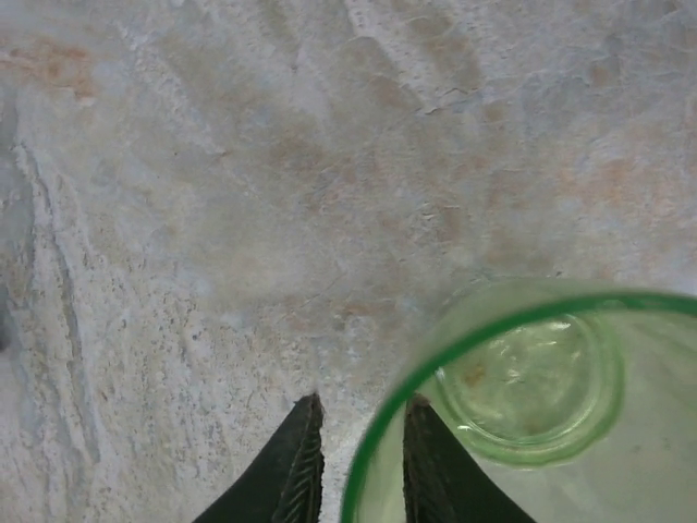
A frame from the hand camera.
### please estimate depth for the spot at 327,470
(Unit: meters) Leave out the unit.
0.162

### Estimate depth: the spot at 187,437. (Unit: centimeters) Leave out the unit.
16.8

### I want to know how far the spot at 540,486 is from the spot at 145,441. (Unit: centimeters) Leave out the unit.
15.3

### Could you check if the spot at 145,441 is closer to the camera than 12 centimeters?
Nope

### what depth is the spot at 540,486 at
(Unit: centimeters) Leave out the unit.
15.1

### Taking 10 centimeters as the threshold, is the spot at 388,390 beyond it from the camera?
Yep

